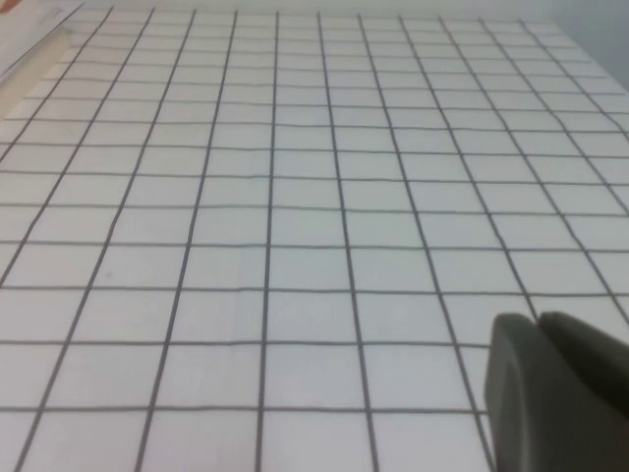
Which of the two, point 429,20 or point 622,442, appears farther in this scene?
point 429,20

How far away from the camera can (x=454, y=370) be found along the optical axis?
0.286 metres

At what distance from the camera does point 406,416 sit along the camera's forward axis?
0.867 feet

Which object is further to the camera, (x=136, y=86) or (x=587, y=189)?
(x=136, y=86)

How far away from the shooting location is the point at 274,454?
0.247 metres

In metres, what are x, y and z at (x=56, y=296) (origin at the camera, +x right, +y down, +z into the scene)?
(-0.133, 0.029, 0.317)

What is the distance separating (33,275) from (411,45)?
0.456m

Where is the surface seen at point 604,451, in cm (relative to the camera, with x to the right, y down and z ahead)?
(3.4, 2.4, 6.8)

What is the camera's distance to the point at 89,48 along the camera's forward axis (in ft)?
1.949

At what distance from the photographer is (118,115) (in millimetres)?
483

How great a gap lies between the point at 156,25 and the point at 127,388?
494 millimetres

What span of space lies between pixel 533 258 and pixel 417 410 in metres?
0.139

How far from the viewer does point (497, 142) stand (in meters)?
0.469

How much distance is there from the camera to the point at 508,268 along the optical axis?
1.139ft

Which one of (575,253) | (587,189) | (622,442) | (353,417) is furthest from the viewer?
(587,189)

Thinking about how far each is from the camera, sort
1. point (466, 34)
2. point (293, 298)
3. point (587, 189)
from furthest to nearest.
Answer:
point (466, 34) > point (587, 189) > point (293, 298)

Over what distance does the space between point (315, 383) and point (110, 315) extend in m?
0.113

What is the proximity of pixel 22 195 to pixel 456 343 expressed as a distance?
0.288 meters

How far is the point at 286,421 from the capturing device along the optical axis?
0.260 m

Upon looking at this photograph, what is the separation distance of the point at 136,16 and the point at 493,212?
19.07 inches

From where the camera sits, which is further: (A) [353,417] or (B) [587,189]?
(B) [587,189]

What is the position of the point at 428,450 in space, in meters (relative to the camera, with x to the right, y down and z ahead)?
(0.051, 0.088, 0.252)

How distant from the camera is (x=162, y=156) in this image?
0.434m
